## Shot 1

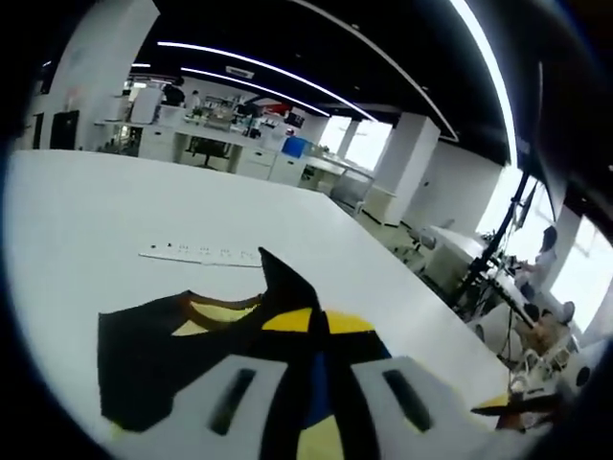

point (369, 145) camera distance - 5.8 m.
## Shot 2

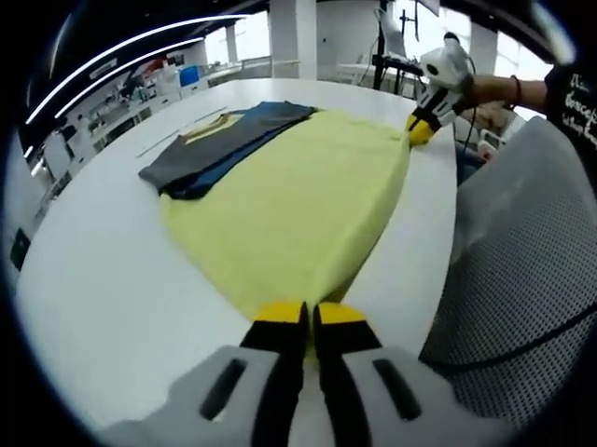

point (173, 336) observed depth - 0.1 m.
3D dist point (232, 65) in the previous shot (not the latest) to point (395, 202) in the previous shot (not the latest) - 6.0 m.
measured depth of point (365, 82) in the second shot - 2.0 m.
